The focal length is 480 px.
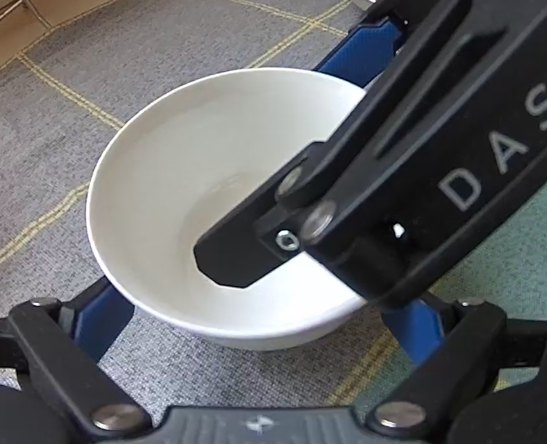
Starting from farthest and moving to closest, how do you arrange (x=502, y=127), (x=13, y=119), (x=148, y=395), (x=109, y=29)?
1. (x=109, y=29)
2. (x=13, y=119)
3. (x=148, y=395)
4. (x=502, y=127)

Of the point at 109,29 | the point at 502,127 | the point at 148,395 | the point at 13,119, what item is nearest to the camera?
the point at 502,127

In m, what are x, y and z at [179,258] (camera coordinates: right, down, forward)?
(-0.034, 0.014, 0.171)

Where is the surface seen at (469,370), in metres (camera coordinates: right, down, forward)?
(0.033, 0.026, 0.075)

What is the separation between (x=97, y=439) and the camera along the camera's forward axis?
0.193ft

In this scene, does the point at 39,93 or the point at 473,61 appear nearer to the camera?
the point at 473,61

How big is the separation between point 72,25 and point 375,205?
36.0cm

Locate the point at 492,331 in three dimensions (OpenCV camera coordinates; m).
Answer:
(0.044, 0.023, 0.088)

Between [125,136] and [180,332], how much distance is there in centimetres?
7.9

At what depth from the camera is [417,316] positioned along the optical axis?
11.8 centimetres

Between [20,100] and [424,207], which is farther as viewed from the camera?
[20,100]

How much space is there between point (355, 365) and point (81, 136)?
192 mm

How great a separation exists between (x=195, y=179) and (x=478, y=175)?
0.455 feet

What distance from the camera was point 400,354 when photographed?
172 millimetres

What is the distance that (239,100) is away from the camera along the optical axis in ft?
0.608

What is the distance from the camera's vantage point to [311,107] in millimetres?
180

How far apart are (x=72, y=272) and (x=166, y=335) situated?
0.180ft

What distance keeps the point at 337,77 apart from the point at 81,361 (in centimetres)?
14.0

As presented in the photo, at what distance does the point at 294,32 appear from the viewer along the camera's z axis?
30.9 centimetres

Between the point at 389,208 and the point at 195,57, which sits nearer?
the point at 389,208

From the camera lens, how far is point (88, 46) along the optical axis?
319 millimetres

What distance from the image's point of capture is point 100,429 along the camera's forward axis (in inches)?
2.34

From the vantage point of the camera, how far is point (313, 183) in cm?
8.2
